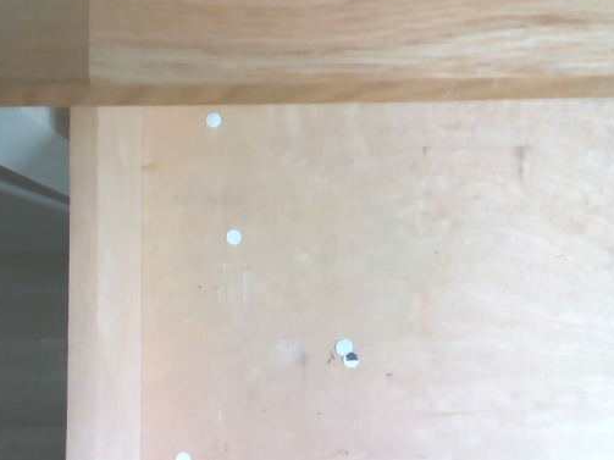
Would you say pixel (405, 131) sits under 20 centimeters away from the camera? no
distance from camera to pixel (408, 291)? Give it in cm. 40 centimeters
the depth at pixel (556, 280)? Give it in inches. 16 inches
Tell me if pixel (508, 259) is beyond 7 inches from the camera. yes
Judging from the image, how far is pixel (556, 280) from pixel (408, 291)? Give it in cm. 8 centimeters
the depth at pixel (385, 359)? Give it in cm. 40 centimeters
